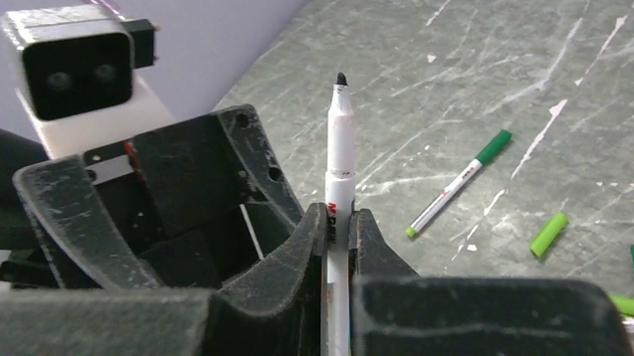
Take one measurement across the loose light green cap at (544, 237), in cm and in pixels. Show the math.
True size ≈ 4.3 cm
Opposite edges: (532, 253), (564, 213)
Apparent size = √((564 - 532)² + (253 - 213)²) = 51 px
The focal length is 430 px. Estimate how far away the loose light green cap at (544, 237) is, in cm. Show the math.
Distance from the camera = focal length · true size / apparent size = 430 · 4.3 / 51 = 36.3 cm
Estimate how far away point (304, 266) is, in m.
0.093
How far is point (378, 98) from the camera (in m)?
0.552
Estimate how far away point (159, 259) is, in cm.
19.4
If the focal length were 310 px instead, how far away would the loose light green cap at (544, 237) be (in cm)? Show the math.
Distance from the camera = focal length · true size / apparent size = 310 · 4.3 / 51 = 26.1 cm
